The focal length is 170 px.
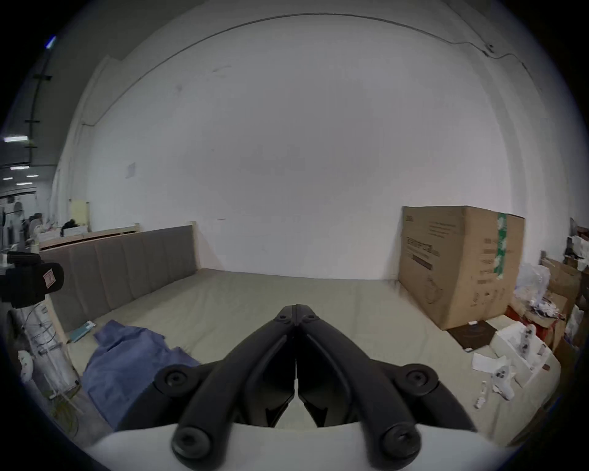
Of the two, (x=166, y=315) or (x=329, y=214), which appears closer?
(x=166, y=315)

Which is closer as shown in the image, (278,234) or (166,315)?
(166,315)

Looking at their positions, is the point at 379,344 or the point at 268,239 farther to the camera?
the point at 268,239

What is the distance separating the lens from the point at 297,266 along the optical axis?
116.7 cm

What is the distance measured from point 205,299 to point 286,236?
62.9cm

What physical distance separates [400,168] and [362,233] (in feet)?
1.687

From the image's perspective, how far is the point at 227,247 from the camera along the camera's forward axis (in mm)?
1238

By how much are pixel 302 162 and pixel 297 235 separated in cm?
48.4

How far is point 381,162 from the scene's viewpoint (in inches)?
38.44

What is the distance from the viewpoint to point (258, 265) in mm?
1214

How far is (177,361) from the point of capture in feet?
1.187

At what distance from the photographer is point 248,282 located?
104.8 cm

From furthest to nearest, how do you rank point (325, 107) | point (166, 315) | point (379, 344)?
point (325, 107) > point (166, 315) > point (379, 344)

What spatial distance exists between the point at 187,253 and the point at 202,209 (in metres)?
0.360

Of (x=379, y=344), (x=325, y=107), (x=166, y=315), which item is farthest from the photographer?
(x=325, y=107)

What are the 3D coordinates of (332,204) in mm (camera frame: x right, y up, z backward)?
(240, 200, -1075)

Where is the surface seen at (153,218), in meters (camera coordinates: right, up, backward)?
(-1.366, 0.173, -1.332)

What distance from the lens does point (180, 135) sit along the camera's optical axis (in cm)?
116.9

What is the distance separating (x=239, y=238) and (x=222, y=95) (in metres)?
1.222

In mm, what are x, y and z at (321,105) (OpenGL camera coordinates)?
(183, 900, -975)

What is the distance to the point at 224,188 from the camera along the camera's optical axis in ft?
3.862

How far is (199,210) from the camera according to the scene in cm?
123.5

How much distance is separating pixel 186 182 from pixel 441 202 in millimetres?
1955
